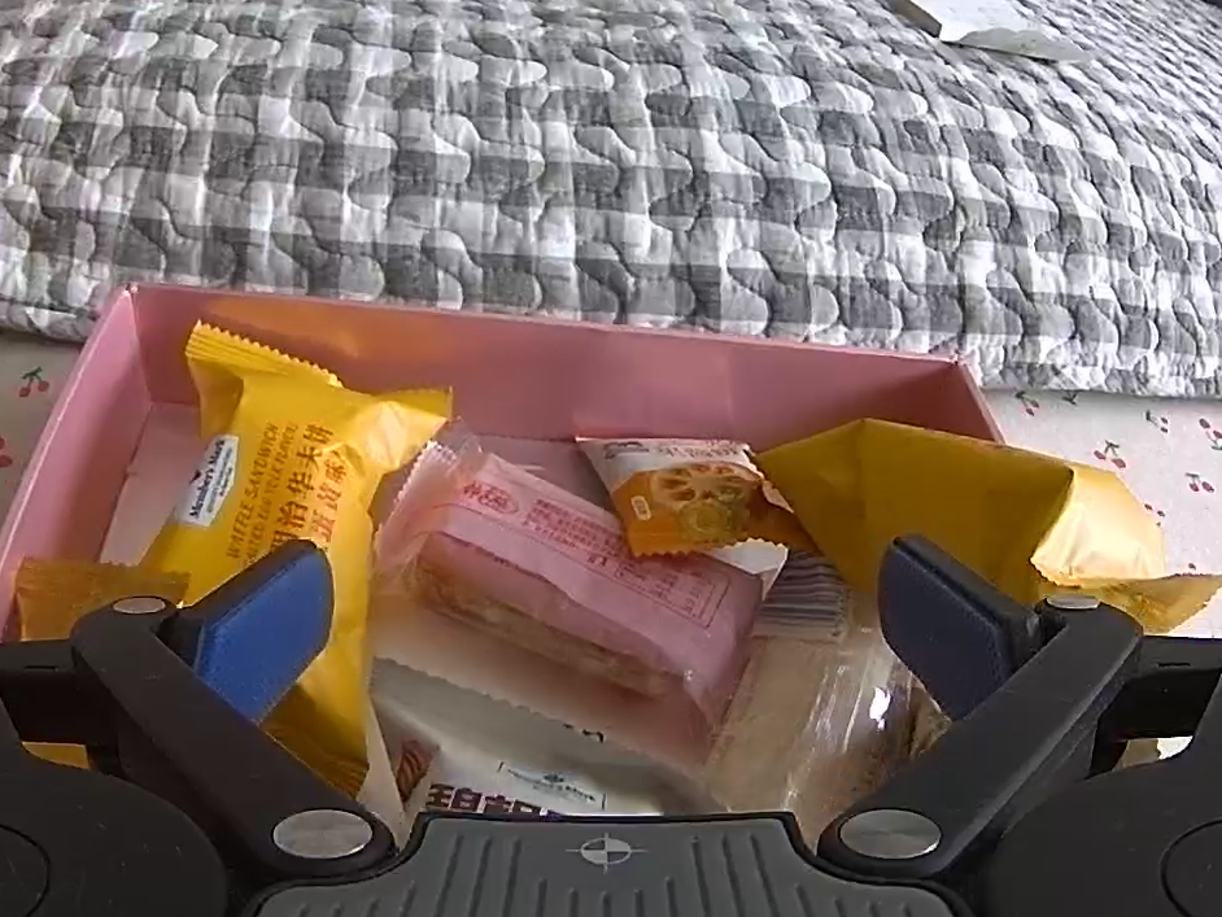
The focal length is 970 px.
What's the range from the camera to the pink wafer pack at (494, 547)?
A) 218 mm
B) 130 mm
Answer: A
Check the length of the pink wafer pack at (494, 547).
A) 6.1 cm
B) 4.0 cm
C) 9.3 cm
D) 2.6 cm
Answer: C
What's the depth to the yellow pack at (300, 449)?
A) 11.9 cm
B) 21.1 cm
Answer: B
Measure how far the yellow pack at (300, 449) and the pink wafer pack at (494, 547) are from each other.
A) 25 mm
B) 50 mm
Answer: B
